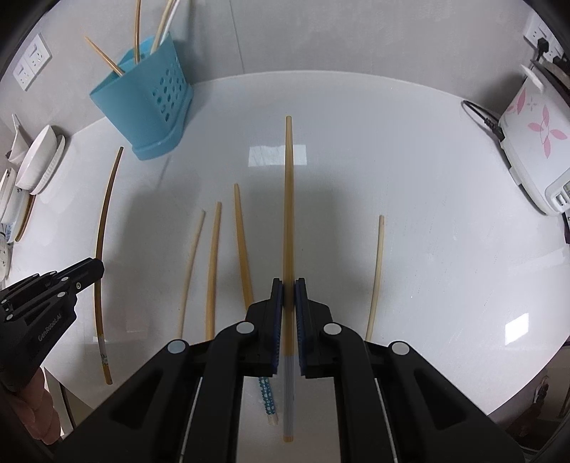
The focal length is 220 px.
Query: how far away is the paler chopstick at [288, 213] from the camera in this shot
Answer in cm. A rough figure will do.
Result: Its depth is about 21 cm.
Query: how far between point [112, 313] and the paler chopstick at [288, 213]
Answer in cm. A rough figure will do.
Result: Approximately 23 cm.
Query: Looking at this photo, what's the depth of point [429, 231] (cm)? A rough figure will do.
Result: Roughly 20 cm from the viewpoint.
